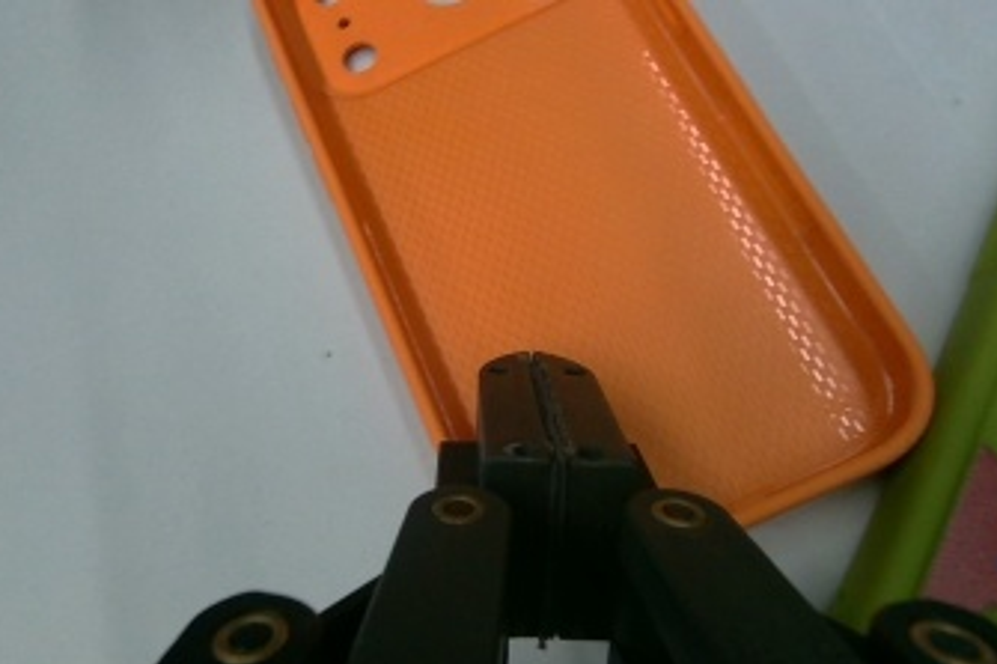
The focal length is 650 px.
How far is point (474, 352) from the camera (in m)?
0.118
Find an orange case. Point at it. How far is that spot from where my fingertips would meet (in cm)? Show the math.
Where the fingertips would meet: pixel (518, 395), depth ≈ 11.2 cm
Orange case: pixel (587, 218), depth ≈ 12.2 cm
Forward = object depth - fingertip depth = 12.2 - 11.2 = 1.0 cm
Right of the fingertips ≈ 1.4 cm
Down from the fingertips ≈ -3.3 cm
Distance = √(forward² + right² + down²) = √(1.0² + 1.4² + (-3.3)²) = 3.7 cm
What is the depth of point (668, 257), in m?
0.117
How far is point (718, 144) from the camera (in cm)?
12.0
